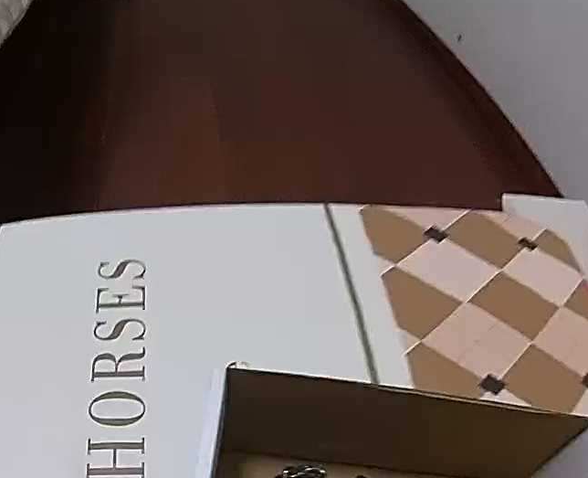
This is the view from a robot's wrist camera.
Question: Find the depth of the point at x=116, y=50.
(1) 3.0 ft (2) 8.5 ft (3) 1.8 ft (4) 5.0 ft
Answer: (4)

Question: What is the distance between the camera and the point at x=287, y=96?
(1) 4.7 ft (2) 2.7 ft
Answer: (1)

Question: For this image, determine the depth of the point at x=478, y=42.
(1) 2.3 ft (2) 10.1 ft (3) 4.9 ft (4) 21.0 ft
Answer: (3)

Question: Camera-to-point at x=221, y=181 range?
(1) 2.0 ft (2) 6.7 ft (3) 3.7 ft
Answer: (3)

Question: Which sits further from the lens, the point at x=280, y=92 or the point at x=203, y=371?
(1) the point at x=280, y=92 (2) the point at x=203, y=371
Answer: (1)

